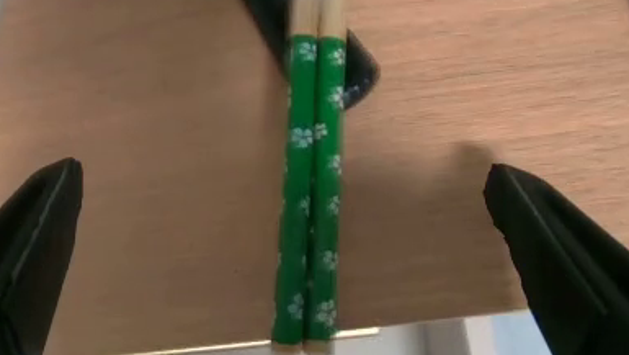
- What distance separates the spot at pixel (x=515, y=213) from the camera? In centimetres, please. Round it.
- 12 cm
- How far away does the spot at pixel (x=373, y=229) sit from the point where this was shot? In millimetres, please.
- 156 mm
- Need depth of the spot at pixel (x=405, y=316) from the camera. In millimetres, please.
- 152 mm
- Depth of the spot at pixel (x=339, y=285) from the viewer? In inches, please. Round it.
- 6 in
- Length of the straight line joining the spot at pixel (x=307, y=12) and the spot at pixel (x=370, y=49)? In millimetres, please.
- 23 mm
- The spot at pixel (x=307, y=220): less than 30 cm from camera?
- yes
